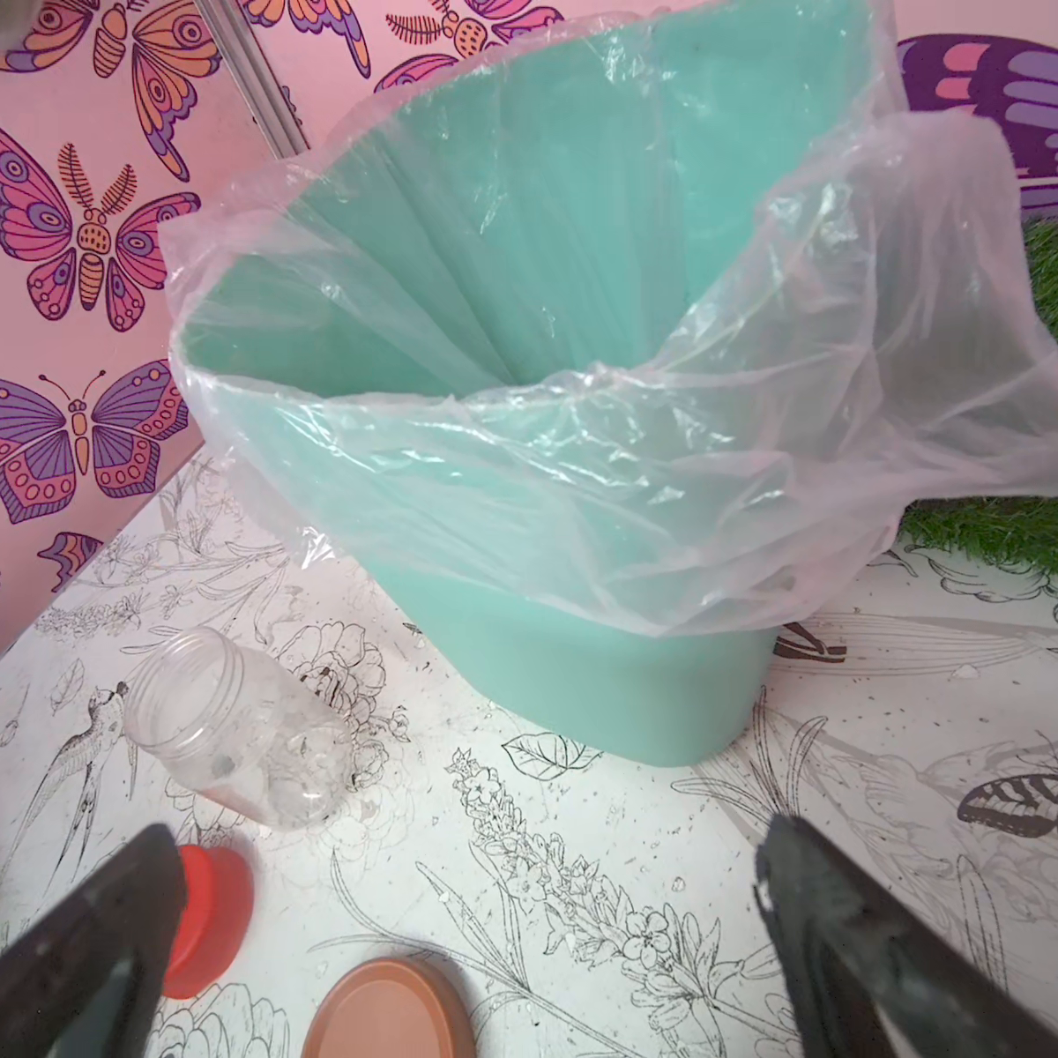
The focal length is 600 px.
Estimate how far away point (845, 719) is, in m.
0.303
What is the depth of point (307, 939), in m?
0.334
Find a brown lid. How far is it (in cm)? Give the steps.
Location: (393, 1011)
Opposite edges: (319, 1008), (465, 1008)
Size in the image = 465 - 319 = 146 px
Physical size ≈ 7.3 cm
Depth = focal length × physical size / size in the image = 600 × 7.3 / 146 = 30.0 cm
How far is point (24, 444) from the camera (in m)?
0.630
